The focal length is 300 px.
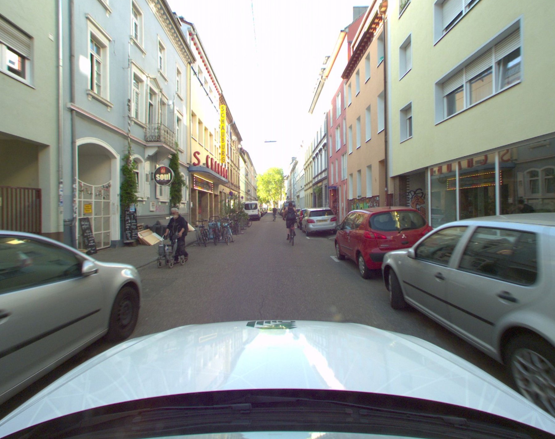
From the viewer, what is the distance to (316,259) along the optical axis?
917cm

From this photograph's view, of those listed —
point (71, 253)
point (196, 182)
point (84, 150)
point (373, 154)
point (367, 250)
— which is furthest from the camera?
point (196, 182)

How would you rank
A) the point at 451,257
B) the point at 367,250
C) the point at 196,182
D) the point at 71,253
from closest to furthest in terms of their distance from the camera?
the point at 71,253
the point at 451,257
the point at 367,250
the point at 196,182

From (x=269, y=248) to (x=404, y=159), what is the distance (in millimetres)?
6871

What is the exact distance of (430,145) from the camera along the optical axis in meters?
10.7

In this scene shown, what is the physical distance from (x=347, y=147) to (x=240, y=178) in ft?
118

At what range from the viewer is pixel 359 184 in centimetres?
1996

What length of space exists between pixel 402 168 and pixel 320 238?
16.8ft

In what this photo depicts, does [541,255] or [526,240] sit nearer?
[541,255]

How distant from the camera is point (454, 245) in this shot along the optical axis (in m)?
3.29

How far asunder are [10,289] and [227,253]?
27.3 ft

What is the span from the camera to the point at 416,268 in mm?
3886

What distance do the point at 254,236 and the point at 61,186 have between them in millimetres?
9496

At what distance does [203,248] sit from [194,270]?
4.49 meters

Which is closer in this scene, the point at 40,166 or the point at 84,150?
the point at 40,166

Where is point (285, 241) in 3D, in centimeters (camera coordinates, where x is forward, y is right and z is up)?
(1359, 37, -99)

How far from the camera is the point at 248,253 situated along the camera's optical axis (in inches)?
402

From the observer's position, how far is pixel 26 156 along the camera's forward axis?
8155 mm

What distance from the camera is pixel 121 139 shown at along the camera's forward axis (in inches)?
466

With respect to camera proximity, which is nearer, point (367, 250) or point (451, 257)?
point (451, 257)

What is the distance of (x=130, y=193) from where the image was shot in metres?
11.7

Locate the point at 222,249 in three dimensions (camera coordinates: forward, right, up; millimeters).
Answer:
(11401, -2108, -1137)

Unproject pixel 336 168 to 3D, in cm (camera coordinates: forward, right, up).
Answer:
(2708, 527, 456)
